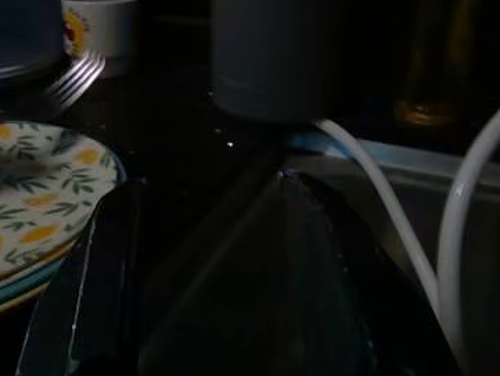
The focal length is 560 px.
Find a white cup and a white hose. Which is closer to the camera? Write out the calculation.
White cup: pixel (99, 17), depth ≈ 57.7 cm
White hose: pixel (418, 260), depth ≈ 29.6 cm
Depths: 29.6 < 57.7
Answer: white hose
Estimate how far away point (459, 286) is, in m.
0.286
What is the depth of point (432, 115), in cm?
47.2
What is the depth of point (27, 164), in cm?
34.8
